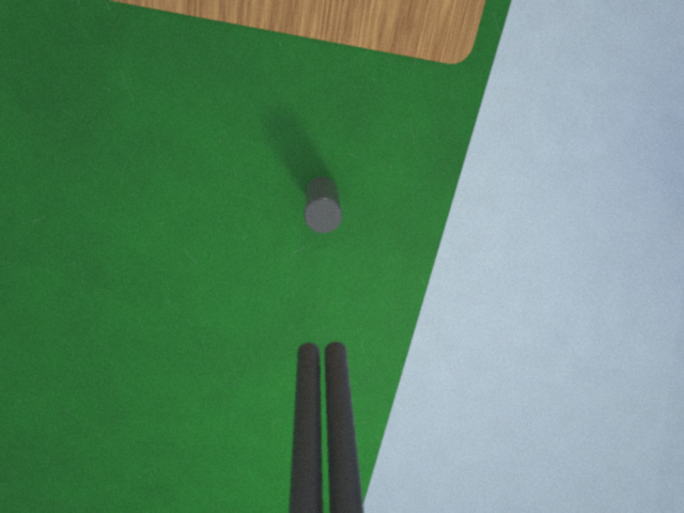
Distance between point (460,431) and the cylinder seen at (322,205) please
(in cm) 163.3
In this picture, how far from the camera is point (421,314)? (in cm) 139.1
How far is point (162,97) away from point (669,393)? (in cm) 206.5
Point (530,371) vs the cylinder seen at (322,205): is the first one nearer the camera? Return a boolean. false
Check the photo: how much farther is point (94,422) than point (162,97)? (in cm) 13.9
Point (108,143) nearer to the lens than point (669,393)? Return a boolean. true
